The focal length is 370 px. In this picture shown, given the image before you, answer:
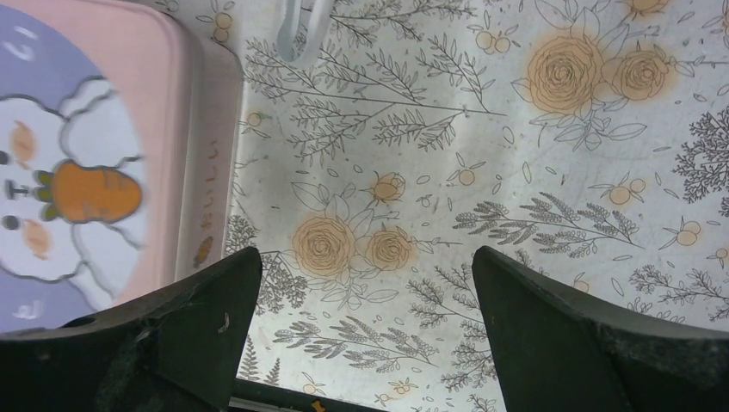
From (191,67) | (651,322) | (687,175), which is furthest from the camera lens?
(687,175)

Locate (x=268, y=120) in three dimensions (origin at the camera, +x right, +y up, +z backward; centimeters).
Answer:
(-5.8, 5.1, -22.6)

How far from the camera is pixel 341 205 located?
23.1 centimetres

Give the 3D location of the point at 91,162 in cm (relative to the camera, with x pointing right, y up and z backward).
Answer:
(-12.9, 2.1, -17.6)

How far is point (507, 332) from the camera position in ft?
0.37

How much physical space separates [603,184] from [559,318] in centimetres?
16.9

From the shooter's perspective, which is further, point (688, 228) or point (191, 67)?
point (688, 228)

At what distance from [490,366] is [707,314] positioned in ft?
0.44

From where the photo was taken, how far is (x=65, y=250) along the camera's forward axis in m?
0.18

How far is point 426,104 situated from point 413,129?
0.02 meters

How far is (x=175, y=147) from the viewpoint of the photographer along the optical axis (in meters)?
0.17

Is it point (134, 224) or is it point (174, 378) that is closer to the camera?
point (174, 378)

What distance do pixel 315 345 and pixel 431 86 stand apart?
18.1 cm

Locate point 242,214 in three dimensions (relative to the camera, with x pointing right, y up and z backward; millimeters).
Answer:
(-78, -6, -238)

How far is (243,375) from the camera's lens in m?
0.26

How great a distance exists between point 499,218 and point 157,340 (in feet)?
0.63

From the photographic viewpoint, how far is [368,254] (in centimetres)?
23.5

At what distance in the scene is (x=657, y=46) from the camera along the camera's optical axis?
0.20 meters

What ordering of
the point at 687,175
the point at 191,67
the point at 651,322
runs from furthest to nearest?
the point at 687,175, the point at 191,67, the point at 651,322

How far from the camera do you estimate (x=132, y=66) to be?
16.7 centimetres

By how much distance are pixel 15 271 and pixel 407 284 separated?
210 millimetres

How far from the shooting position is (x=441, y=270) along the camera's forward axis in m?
0.23

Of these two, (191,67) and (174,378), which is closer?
(174,378)
